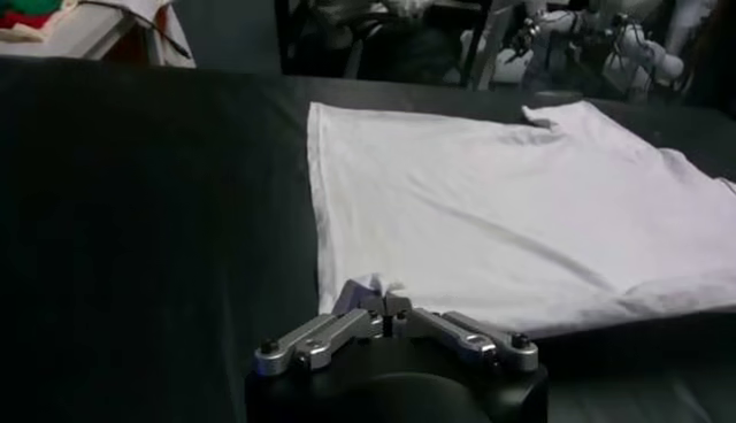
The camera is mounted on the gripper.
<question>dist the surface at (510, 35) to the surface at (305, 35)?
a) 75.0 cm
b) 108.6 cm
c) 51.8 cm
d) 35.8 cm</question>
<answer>b</answer>
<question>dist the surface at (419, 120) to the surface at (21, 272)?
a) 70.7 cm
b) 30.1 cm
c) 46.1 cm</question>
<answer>c</answer>
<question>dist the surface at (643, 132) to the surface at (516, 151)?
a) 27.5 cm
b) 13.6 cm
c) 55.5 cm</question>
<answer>a</answer>
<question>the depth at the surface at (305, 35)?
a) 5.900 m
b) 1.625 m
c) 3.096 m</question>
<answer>b</answer>
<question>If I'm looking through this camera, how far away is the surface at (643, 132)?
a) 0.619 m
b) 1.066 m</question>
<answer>a</answer>
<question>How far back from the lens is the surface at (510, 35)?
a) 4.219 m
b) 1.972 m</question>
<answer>b</answer>
